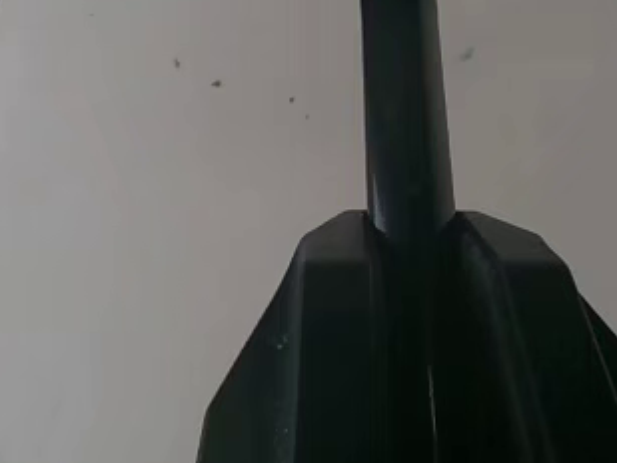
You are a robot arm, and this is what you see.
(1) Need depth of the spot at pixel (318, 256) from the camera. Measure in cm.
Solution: 7.7
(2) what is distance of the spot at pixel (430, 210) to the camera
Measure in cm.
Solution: 9.4
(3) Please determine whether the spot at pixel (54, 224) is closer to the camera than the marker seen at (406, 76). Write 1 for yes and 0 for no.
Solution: 0
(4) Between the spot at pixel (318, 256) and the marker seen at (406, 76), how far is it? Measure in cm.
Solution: 3.6
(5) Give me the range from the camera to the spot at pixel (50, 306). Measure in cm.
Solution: 22.2
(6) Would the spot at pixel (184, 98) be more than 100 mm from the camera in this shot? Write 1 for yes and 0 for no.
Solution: 1
